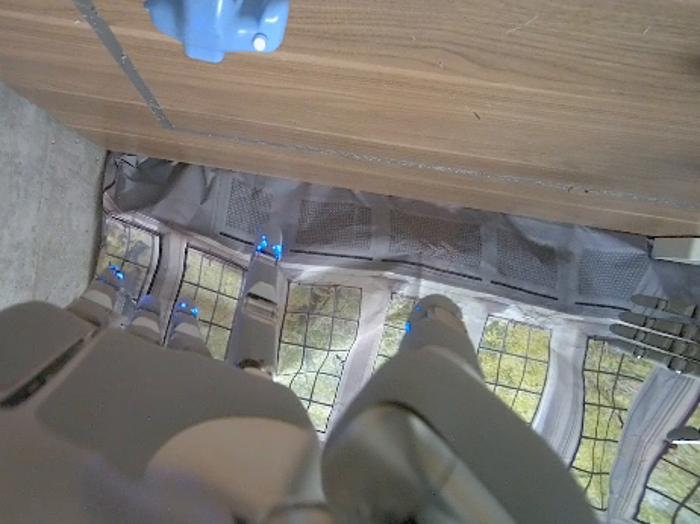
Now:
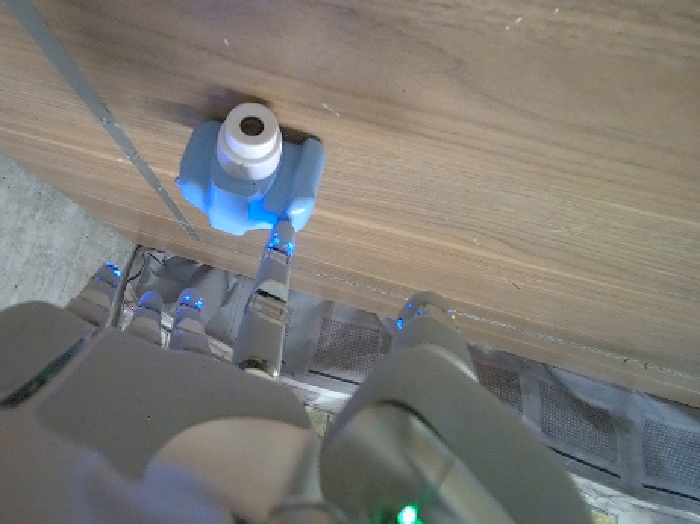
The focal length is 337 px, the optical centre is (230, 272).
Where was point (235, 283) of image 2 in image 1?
[213, 178]
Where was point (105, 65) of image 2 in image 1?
out of view
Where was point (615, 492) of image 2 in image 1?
[552, 312]
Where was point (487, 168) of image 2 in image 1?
out of view
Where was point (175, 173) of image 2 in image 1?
[137, 31]
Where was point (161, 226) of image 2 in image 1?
[129, 117]
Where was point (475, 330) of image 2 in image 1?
[442, 186]
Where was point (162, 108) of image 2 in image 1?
out of view
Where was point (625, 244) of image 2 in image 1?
[571, 34]
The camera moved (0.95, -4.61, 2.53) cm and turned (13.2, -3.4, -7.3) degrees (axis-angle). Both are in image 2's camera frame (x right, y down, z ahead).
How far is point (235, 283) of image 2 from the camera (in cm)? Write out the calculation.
Match in image 1: (213, 178)
Lens distortion: small, but non-square pixels can throw off triangulation
Estimated depth ≈ 81.8 cm
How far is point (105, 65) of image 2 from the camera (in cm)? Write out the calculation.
Match in image 1: out of view, so can't triangulate
Estimated depth ≈ 19.0 cm
